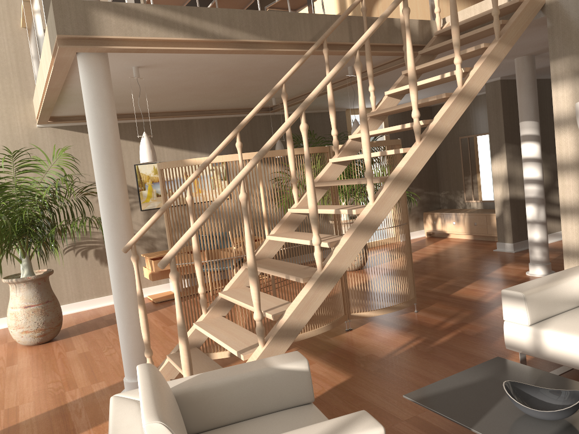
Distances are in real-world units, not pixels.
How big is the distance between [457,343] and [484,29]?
2.40m

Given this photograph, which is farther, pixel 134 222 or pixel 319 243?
pixel 134 222

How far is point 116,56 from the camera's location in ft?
12.4

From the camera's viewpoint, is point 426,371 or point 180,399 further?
point 426,371

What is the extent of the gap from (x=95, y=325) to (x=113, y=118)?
307cm

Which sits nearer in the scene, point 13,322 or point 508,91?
point 13,322

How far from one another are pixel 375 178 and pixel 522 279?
3.19 m

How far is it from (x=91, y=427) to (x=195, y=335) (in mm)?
841

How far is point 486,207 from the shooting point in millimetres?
8586

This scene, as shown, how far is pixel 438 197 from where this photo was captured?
31.1ft

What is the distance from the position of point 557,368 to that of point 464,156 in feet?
20.0

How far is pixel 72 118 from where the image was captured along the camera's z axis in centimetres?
632

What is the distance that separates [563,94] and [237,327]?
2.93 meters

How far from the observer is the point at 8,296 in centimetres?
608

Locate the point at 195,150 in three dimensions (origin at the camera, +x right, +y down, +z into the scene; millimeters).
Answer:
(-1339, -958, 7172)

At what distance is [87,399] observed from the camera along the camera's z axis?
3.62 meters

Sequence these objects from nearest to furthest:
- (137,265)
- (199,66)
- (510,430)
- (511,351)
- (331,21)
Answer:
(510,430), (137,265), (511,351), (331,21), (199,66)

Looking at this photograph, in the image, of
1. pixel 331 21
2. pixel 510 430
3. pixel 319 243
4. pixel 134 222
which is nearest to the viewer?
pixel 510 430

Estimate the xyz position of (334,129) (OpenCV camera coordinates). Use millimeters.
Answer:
(359, -697, 4002)

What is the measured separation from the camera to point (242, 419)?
7.30 feet

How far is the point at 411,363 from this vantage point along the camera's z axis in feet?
11.8

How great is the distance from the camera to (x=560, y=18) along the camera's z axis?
369 cm

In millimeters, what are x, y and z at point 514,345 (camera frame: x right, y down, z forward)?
(1396, 799, 3115)
